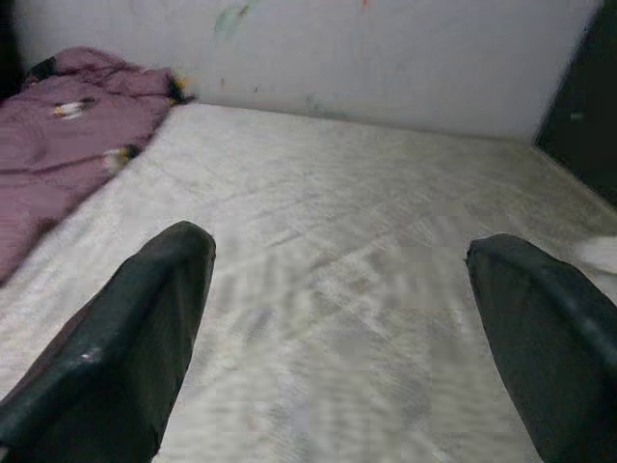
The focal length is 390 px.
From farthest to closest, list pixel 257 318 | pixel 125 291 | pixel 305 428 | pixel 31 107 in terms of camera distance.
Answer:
pixel 31 107
pixel 257 318
pixel 305 428
pixel 125 291

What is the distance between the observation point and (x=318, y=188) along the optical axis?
982 millimetres

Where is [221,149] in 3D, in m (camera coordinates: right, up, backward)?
(-0.242, 0.222, -1.104)

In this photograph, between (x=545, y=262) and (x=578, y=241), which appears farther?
(x=578, y=241)

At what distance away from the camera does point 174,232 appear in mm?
89

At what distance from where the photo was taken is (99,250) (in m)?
0.707

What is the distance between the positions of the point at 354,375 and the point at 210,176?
61.8cm

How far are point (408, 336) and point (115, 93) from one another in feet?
3.819

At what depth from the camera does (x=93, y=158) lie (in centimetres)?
91.9

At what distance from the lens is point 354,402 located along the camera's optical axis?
1.692ft

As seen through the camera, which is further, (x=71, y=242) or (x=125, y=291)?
(x=71, y=242)

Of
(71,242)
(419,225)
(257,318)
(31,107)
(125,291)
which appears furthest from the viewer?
(31,107)

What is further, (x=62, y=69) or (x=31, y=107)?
(x=62, y=69)

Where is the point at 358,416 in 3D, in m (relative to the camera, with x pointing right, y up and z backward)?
(0.065, -0.240, -0.501)

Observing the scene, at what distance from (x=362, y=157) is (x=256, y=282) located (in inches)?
24.82

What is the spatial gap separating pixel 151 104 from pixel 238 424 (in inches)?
41.33

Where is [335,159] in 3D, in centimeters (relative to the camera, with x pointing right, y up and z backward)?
(8.0, 19.7, -113.7)

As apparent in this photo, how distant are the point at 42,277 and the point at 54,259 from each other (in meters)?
0.044

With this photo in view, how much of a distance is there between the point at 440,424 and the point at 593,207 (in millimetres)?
896

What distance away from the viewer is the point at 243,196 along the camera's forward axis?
910 mm

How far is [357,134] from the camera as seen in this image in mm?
1328

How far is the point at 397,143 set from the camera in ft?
4.280

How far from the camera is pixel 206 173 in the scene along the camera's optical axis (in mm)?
983
